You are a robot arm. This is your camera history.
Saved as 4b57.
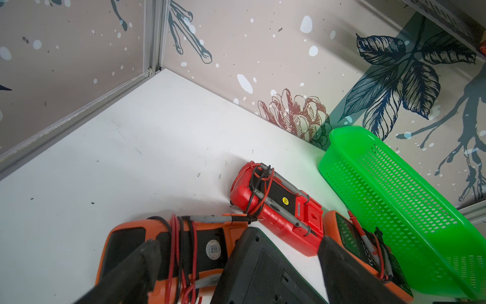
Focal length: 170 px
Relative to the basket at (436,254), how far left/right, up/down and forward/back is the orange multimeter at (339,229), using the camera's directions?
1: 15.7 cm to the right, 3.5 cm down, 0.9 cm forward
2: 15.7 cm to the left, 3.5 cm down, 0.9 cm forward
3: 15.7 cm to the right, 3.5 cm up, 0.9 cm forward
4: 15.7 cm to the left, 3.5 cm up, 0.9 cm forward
4
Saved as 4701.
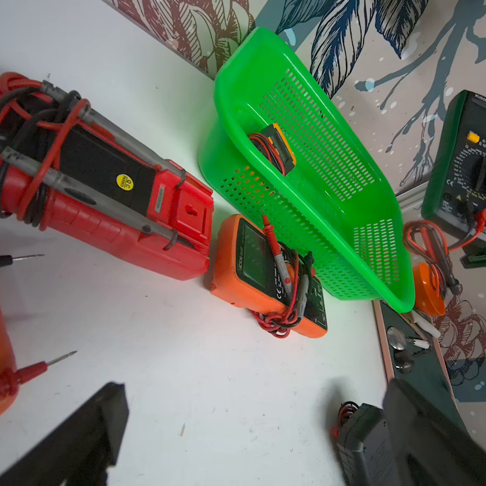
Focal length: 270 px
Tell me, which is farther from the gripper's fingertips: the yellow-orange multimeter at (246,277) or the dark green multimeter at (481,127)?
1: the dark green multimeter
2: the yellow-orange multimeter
1
